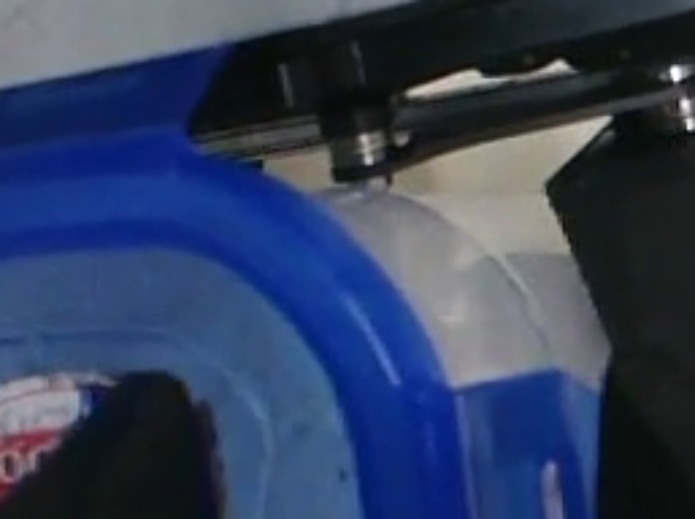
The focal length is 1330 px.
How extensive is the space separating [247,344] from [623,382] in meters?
0.03

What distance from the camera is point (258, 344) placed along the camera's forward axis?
118 mm

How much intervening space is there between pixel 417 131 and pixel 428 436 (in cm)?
3.7

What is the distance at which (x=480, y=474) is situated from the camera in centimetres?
11.7

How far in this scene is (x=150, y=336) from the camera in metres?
0.12

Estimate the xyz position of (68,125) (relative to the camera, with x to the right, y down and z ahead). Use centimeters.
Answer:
(-2.7, -1.3, 12.7)

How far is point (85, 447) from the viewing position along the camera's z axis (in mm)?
100

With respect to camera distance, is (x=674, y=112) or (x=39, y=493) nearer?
(x=39, y=493)

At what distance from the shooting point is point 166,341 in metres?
0.12

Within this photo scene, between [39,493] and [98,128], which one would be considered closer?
[39,493]

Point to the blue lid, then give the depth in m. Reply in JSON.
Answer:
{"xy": [388, 368], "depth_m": 0.114}

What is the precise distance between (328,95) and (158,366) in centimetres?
3.1

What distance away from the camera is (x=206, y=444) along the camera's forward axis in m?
0.12

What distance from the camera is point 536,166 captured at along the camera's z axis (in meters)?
0.27

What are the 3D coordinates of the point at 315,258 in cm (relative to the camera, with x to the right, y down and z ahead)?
(-0.3, 0.0, 11.6)

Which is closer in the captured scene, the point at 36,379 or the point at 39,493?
the point at 39,493

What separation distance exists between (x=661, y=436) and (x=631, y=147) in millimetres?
47

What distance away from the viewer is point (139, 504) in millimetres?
94
